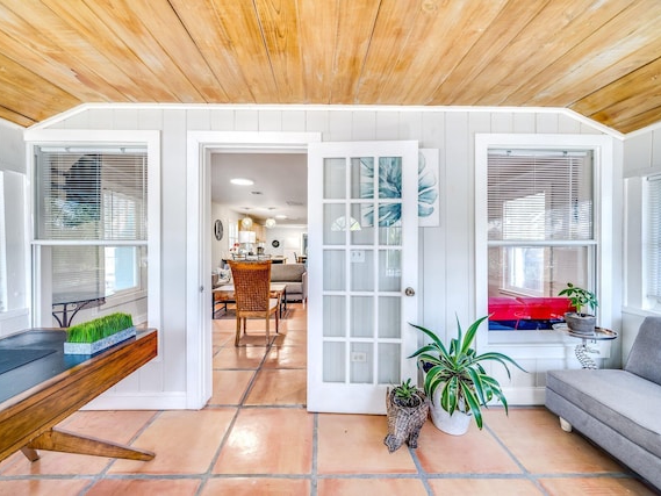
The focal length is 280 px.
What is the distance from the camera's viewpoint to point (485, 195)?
2180mm

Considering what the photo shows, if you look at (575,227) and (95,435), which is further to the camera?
(575,227)

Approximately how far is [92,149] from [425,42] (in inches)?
95.1

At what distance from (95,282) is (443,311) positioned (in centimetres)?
272

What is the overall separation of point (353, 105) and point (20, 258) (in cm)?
271

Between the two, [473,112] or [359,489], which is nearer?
[359,489]

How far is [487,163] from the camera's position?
2210 millimetres

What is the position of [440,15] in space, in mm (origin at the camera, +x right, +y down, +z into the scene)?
(499, -1057, 1300)

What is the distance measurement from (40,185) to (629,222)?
14.7 feet

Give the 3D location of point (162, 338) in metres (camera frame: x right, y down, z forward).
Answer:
(-1.27, 0.68, 2.08)

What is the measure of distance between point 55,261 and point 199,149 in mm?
1434

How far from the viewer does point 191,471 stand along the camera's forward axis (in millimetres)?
1538

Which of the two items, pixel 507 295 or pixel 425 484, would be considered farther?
pixel 507 295

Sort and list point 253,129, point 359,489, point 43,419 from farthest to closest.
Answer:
point 253,129 > point 359,489 > point 43,419

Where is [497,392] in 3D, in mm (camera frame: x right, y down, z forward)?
(1008, 871, 1741)

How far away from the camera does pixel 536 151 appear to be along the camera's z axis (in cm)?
228

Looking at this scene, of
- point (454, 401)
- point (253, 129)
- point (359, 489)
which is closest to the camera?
point (359, 489)

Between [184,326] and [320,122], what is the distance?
1.86 meters

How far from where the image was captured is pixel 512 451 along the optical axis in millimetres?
1755

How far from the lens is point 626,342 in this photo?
2230 mm

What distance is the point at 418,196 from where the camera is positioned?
2161 mm

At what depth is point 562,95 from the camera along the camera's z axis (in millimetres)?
1994

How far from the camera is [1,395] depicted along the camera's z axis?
931 mm
